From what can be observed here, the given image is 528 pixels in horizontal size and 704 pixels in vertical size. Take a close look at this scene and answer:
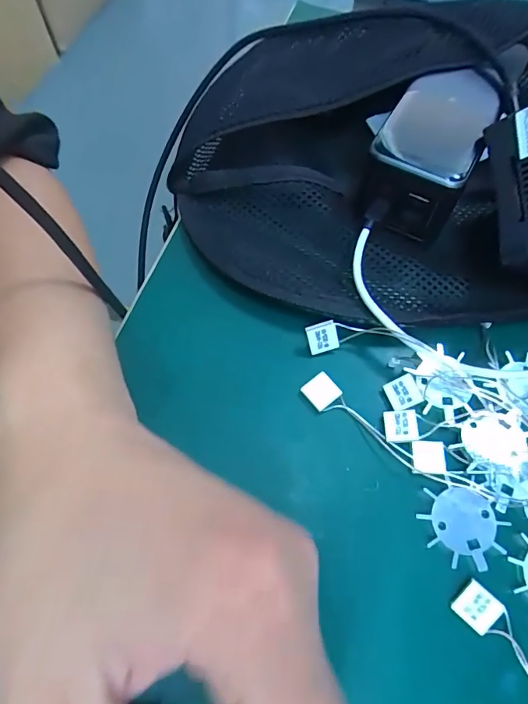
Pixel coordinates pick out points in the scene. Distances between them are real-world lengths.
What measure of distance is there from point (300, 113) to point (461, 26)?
0.337ft

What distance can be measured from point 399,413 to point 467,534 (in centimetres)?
6.1

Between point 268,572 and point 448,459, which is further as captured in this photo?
point 448,459

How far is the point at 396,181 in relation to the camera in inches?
9.44

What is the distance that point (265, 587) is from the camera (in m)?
0.097

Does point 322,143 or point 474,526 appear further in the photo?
point 322,143

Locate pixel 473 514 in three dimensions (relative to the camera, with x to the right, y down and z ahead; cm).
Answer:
(9.6, 7.5, 20.6)

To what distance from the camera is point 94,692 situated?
0.102m

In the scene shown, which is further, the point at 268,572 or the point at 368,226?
the point at 368,226

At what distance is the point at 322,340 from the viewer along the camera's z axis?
0.236m

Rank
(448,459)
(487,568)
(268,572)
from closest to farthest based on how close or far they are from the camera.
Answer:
1. (268,572)
2. (487,568)
3. (448,459)

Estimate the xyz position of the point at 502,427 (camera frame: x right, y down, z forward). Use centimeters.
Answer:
(11.7, 3.7, 22.0)

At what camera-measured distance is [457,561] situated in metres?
0.199

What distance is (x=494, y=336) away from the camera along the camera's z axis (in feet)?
0.821

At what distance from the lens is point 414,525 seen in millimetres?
206

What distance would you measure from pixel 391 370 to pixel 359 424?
1.42 inches

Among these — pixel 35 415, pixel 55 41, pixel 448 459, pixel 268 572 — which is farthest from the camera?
pixel 55 41

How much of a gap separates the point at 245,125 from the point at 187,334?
13.2cm

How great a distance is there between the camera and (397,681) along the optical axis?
0.612 feet

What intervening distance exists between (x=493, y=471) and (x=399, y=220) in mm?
142

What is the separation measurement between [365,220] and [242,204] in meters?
0.076

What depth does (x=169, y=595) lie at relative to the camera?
9.9 centimetres

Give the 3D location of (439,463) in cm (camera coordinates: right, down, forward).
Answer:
(8.5, 5.4, 21.7)
